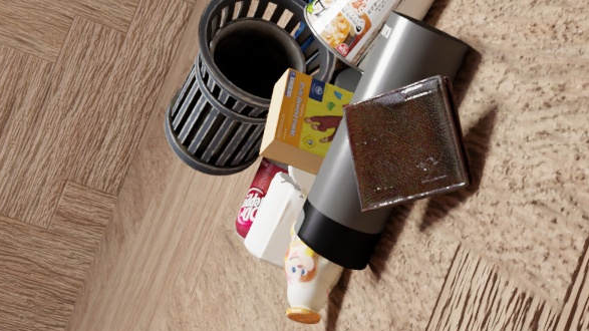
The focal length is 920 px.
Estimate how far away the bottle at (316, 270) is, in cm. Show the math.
Opposite edges: (294, 225), (315, 324)
True size across the line of sight ≈ 10.6 cm
Apparent size = sqrt((315 - 294)^2 + (324 - 225)^2) = 101 px
Depth = focal length * true size / apparent size = 920 * 10.6 / 101 = 96.6 cm
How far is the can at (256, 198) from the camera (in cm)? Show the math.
Opposite edges: (278, 163), (235, 231)
True size across the line of sight ≈ 10.5 cm
Apparent size = sqrt((278 - 235)^2 + (231 - 163)^2) = 80 px
Depth = focal length * true size / apparent size = 920 * 10.5 / 80 = 120.8 cm
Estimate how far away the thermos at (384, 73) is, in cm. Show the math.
Opposite edges: (430, 25), (320, 254)
True size across the line of sight ≈ 24.7 cm
Apparent size = sqrt((430 - 320)^2 + (254 - 25)^2) = 254 px
Depth = focal length * true size / apparent size = 920 * 24.7 / 254 = 89.5 cm
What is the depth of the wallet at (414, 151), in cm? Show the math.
Opposite edges: (393, 91), (419, 200)
True size across the line of sight ≈ 9.9 cm
Apparent size = sqrt((419 - 393)^2 + (200 - 91)^2) = 112 px
Depth = focal length * true size / apparent size = 920 * 9.9 / 112 = 81.3 cm
